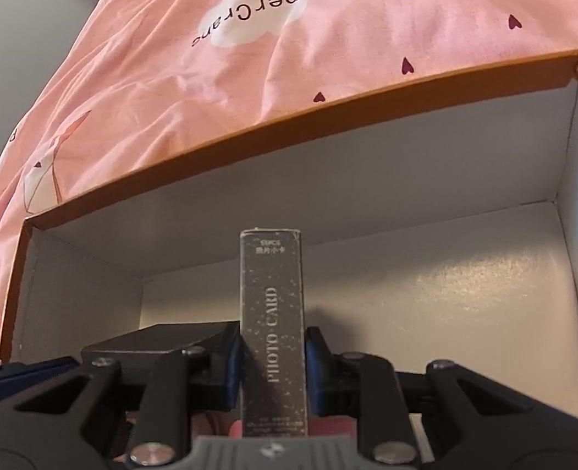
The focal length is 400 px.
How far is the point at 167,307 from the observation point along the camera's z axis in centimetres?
27.9

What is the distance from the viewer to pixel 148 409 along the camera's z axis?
6.9 centimetres

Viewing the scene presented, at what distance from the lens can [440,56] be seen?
0.274 meters

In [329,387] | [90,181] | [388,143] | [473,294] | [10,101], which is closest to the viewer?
[329,387]

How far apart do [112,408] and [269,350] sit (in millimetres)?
61

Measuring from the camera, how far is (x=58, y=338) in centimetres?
21.9

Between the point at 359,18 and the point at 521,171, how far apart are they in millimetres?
212

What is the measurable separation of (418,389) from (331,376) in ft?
0.070

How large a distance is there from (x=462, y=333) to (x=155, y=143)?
27.2 cm

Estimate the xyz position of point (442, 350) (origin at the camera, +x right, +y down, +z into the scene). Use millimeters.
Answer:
(79, 59, 195)

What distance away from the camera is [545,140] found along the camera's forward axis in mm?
148

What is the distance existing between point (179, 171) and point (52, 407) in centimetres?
12.5

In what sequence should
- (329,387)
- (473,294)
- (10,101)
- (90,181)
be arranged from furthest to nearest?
(10,101), (90,181), (473,294), (329,387)

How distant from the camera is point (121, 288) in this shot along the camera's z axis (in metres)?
0.278

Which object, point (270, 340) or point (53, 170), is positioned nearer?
point (270, 340)

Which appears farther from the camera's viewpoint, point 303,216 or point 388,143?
point 303,216

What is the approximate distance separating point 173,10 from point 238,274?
0.364 m

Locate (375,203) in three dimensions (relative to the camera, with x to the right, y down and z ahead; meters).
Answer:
(0.043, -0.015, 0.201)

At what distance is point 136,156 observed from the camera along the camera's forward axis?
332mm

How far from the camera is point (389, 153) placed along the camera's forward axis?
0.163 metres

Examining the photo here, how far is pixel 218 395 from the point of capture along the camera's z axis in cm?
9.1

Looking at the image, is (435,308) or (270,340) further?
(435,308)

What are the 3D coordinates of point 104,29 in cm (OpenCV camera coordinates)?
(-32.8, -36.9, 62.1)
